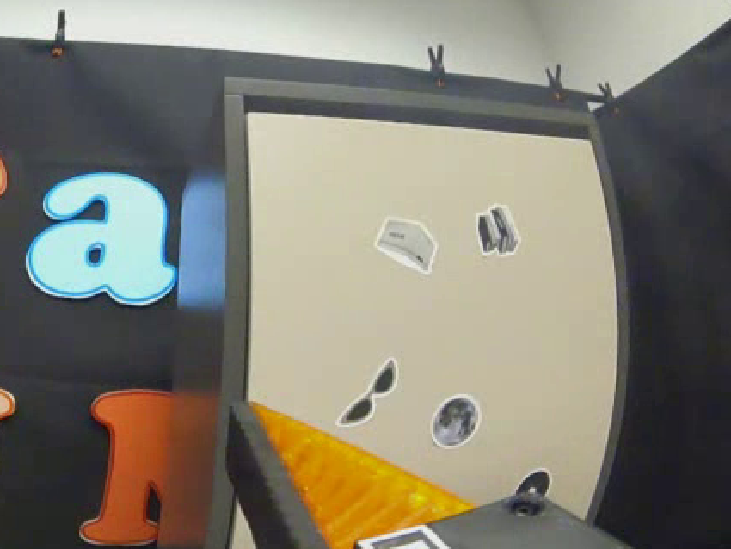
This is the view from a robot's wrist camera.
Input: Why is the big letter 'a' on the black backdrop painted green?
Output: The letter 'a' is actually light blue with a darker blue edge.
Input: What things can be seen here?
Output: Framed beige panel, stickers, big colourful letters, black backdrop, clips, orange and black gripper
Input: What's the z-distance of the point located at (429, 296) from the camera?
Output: 411 millimeters.
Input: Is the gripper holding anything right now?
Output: Nothing that can be seen
